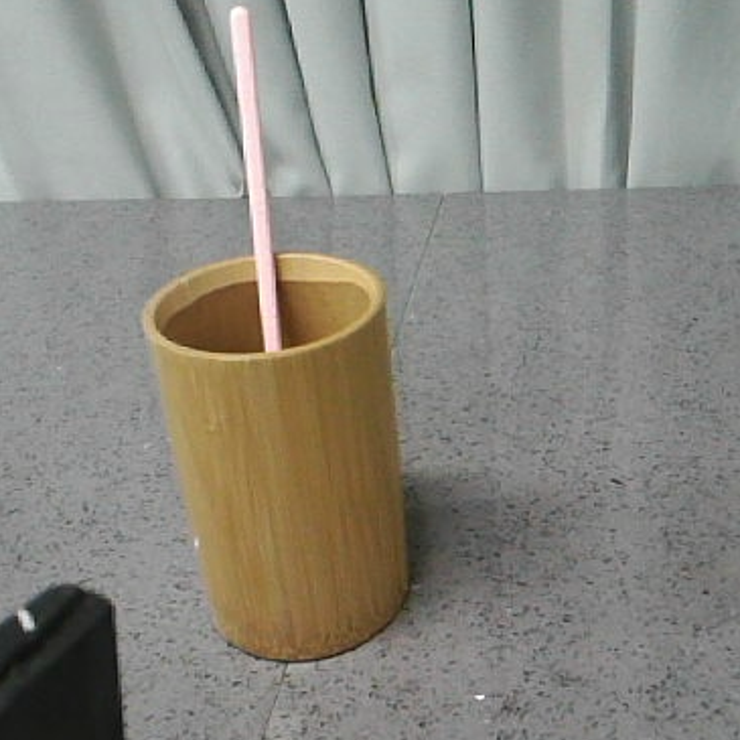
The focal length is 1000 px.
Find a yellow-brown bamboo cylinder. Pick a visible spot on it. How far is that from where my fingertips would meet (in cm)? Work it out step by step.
Where the fingertips would meet: at (438, 650), depth ≈ 11.7 cm
Yellow-brown bamboo cylinder: at (282, 434), depth ≈ 31.9 cm
Ahead = object depth - fingertip depth = 31.9 - 11.7 = 20.2 cm
Right of the fingertips ≈ -4.5 cm
Down from the fingertips ≈ -1.3 cm
Distance = sqrt(ahead^2 + right^2 + down^2) = sqrt(20.2^2 + (-4.5)^2 + (-1.3)^2) = 20.7 cm
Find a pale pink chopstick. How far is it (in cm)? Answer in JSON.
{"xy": [242, 33], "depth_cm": 31.9}
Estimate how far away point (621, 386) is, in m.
0.52
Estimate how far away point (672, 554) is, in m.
0.41
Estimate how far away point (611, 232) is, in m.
0.69
